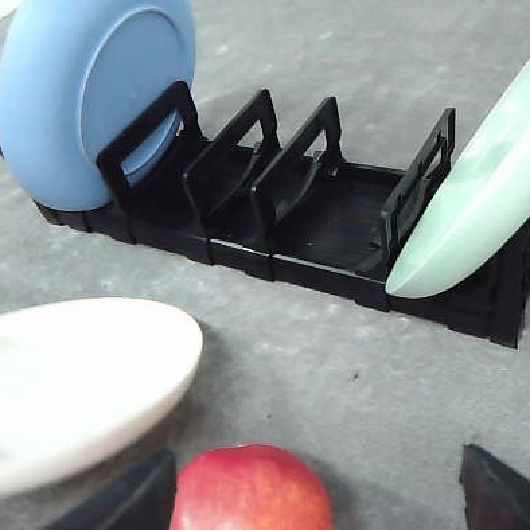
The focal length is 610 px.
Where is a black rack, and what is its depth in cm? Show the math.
Location: (319, 221)
Edge pixels: (285, 281), (334, 98)
Apparent span = √((334 − 285)² + (281 − 98)²) = 189 px
Real span ≈ 12.9 cm
Distance = focal length × real span / apparent span = 610 × 12.9 / 189 = 41.6 cm
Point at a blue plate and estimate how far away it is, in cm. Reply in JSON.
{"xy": [85, 63], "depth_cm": 37.7}
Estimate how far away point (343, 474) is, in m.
0.320
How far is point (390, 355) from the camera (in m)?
0.361
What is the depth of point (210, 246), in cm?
43.3
